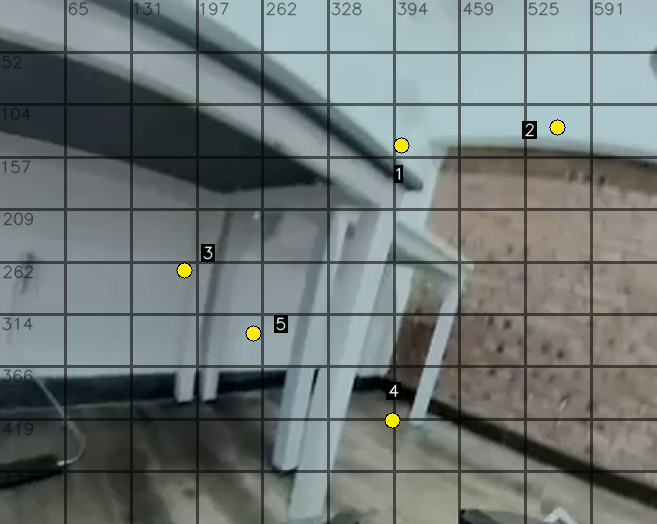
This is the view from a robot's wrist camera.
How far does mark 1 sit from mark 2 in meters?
around 0.76 metres
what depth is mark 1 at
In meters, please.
around 1.67 metres
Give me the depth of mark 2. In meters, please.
around 1.27 metres
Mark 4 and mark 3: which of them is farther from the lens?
mark 4
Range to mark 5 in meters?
around 1.28 metres
